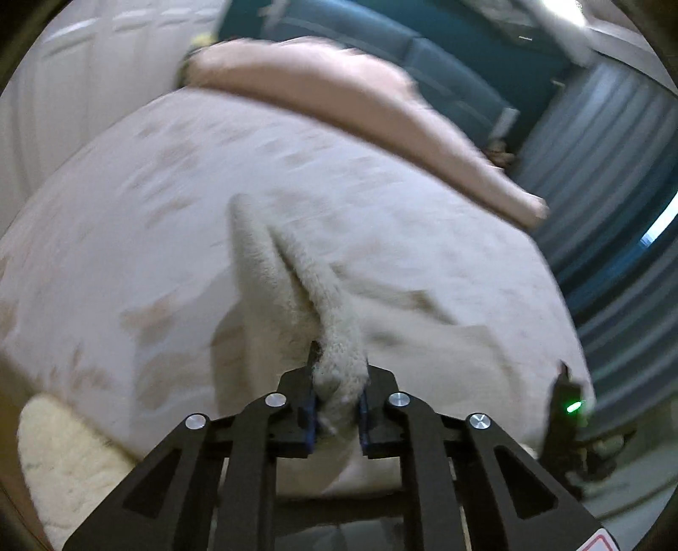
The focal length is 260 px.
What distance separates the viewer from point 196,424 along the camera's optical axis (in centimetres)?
6.2

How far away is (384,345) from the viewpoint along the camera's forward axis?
32.7cm

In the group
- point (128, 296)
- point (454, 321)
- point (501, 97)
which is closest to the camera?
point (128, 296)

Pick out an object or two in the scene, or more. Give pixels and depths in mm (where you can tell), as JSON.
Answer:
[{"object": "sweater", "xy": [296, 288]}, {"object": "floral bedspread", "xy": [127, 220], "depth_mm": 253}]

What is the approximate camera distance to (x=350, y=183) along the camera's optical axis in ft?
1.786

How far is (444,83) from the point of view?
138.3cm

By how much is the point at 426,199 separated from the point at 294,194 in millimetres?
421

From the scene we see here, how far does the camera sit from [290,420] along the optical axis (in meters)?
0.072

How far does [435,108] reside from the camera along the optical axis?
1539 millimetres

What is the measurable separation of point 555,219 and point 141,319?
2.349 metres

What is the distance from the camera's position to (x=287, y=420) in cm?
7.2

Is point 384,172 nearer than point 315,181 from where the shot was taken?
No

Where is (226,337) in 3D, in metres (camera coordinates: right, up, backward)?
(-0.114, -0.052, -0.244)

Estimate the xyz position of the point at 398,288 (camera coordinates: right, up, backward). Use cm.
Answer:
(9.2, -0.5, -40.6)

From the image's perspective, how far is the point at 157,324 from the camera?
21.5 centimetres

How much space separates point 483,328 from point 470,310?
0.144 feet

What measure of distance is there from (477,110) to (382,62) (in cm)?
97.2

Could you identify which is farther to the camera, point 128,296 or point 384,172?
point 384,172
